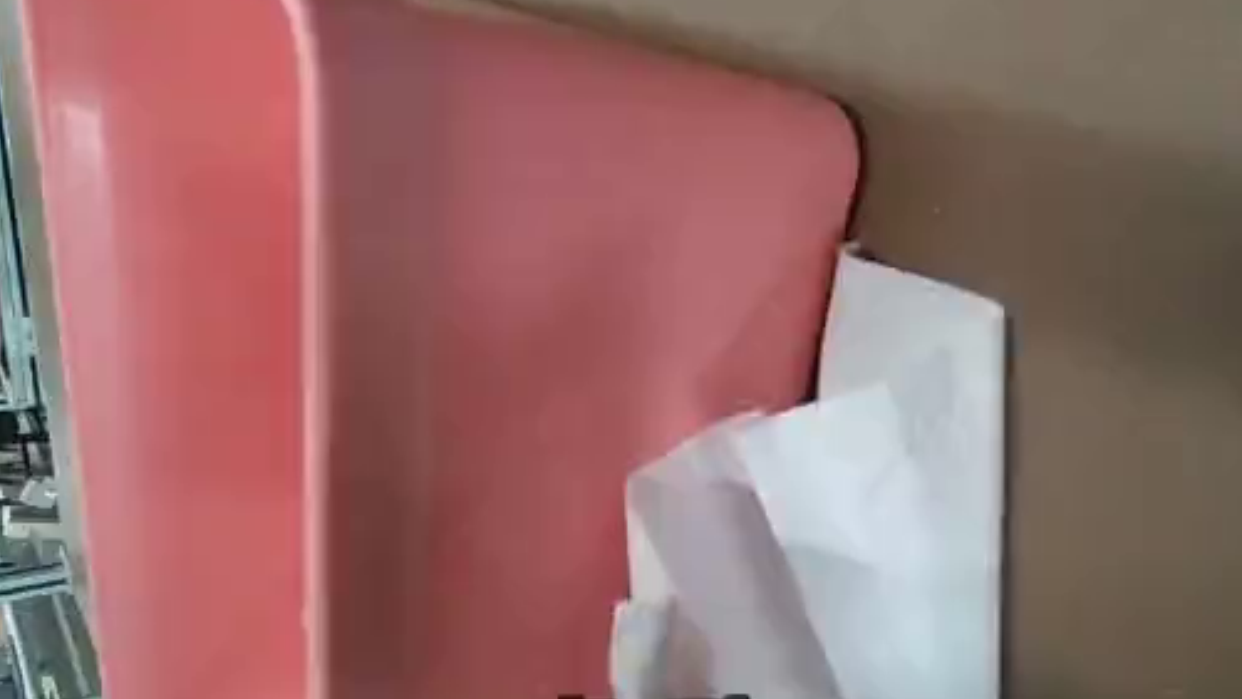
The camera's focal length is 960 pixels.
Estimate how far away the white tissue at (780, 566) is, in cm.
16.6
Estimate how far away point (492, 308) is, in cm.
13.1
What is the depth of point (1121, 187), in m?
0.14
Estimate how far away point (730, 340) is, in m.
0.17
